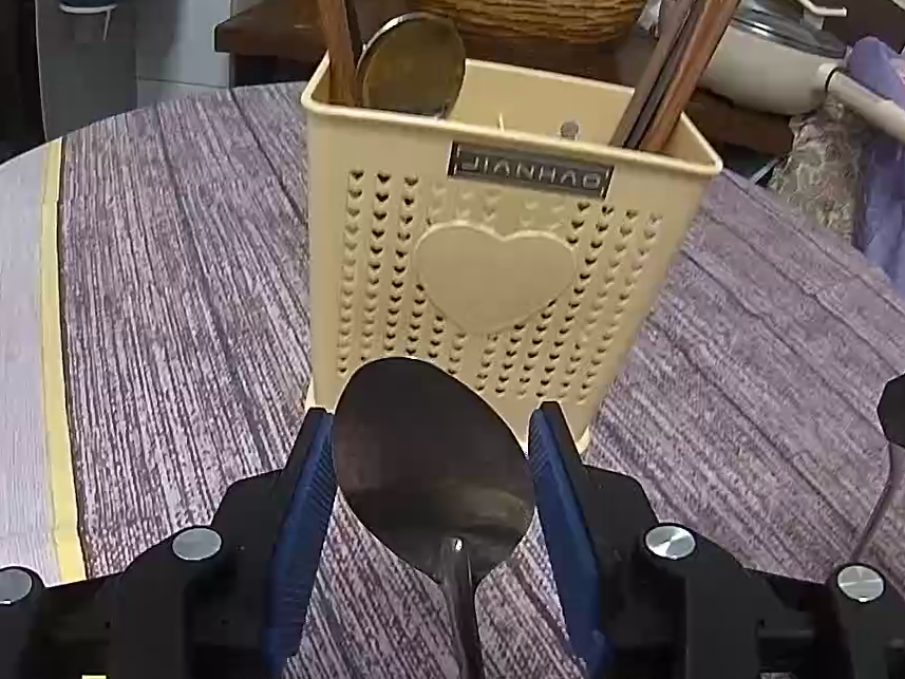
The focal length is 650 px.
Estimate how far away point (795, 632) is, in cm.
6.1
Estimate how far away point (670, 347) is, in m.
0.36
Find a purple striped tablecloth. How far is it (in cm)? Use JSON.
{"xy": [178, 287], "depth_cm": 34.9}
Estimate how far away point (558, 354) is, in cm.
25.5
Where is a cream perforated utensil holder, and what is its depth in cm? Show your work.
Position in the image: (501, 266)
Edge pixels: (308, 218), (663, 277)
Apparent size = √((663 − 308)² + (277 − 218)²) = 360 px
Physical size ≈ 13.0 cm
Distance from the camera = focal length × physical size / apparent size = 650 × 13.0 / 360 = 23.5 cm
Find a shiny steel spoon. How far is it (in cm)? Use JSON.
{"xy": [442, 488], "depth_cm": 10.8}
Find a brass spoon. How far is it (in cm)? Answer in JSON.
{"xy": [413, 65], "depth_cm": 23.7}
